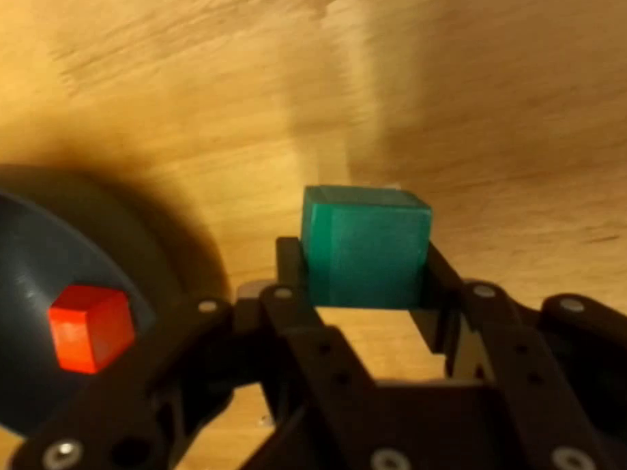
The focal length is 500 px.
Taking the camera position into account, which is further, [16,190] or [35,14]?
[35,14]

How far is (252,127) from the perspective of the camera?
222mm

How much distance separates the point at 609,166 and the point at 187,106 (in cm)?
17.3

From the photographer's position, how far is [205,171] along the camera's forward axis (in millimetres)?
237

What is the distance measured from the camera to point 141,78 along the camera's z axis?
0.721ft

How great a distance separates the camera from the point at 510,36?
185mm

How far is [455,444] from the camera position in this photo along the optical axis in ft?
0.28

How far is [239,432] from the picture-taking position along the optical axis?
0.34 meters

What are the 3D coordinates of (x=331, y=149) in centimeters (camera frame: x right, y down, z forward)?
(0.8, -3.7, 21.9)

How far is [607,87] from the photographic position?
7.40 inches

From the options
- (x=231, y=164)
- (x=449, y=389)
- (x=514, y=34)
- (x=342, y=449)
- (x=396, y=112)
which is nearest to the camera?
(x=342, y=449)

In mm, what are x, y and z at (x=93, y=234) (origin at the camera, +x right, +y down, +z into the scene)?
(-87, 0, 191)

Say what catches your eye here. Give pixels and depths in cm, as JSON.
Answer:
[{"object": "red block", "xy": [91, 329], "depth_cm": 26.5}, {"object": "green block", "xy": [369, 252], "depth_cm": 14.9}]

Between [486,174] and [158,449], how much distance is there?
0.567 feet

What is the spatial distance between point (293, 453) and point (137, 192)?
0.660 ft

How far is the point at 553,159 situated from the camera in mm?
204

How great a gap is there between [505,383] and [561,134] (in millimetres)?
138

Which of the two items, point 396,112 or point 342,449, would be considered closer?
point 342,449
